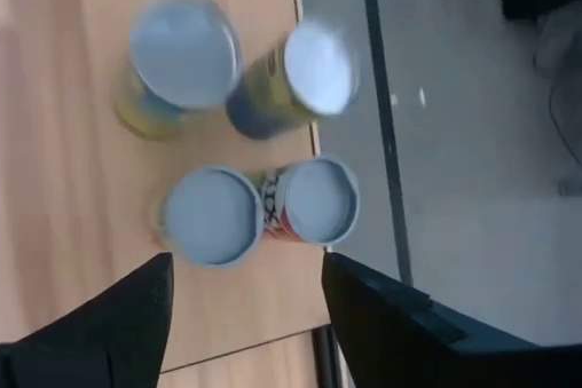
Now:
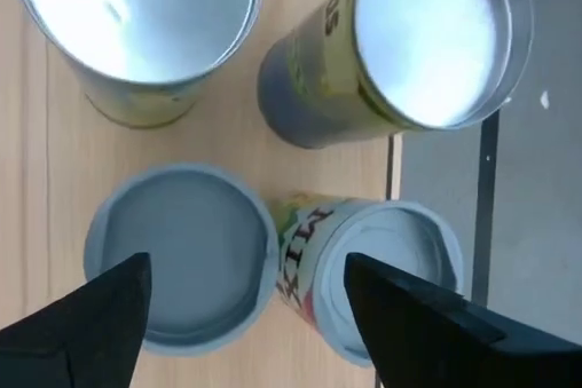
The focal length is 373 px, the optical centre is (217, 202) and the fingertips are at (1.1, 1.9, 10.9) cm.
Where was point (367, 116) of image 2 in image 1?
[296, 114]
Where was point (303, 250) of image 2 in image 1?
[274, 191]
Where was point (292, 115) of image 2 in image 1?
[253, 121]
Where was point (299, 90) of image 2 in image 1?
[257, 106]
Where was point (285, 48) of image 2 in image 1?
[244, 85]
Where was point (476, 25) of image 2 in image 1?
[340, 64]
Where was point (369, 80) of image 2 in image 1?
[297, 95]
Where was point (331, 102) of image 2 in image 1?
[276, 110]
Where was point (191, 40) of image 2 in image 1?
[198, 85]
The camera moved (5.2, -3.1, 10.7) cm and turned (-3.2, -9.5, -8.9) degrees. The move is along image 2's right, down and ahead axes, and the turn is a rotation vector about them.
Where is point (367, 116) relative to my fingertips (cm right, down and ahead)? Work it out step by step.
In image 1: (296, 114)
Lens distortion: small, but the parallax is too slight for a reliable depth
Estimated depth ≈ 13.4 cm
Right of the camera = (x − centre x) × depth ÷ focal length = (367 − 217) × 13.4 ÷ 373 = 5.4 cm
Down from the camera = (y − centre y) × depth ÷ focal length = (116 − 202) × 13.4 ÷ 373 = -3.1 cm
Offset = (right, down, depth) − fingertips = (5.4, -3.1, 13.4) − (1.1, 1.9, 10.9) = (4.3, -5.0, 2.5) cm
Between the fingers? no
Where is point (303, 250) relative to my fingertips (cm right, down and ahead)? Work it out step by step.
In image 1: (274, 191)
Lens distortion: small
With the camera's turn undone = (274, 191) rotated by (3.2, 9.5, 8.9) degrees = (342, 184)
Shift in y = 184 − 250 = -66 px
Pixels from centre = 184 − 202 = -18 px
Depth = (focal length × move down − pixels from centre × move ahead) ÷ shift = (373 × (-3.1) − (-18) × 10.7) ÷ (-66) = (-1156.3 − (-192.6)) ÷ (-66) = -963.7 ÷ (-66) = 14.6 cm
Right of the camera = (x − centre x) × depth ÷ focal length = (303 − 217) × 14.6 ÷ 373 = 3.4 cm
Down from the camera = (y − centre y) × depth ÷ focal length = (250 − 202) × 14.6 ÷ 373 = 1.9 cm
Offset = (right, down, depth) − fingertips = (3.4, 1.9, 14.6) − (1.1, 1.9, 10.9) = (2.3, 0.0, 3.7) cm
Between the fingers? no
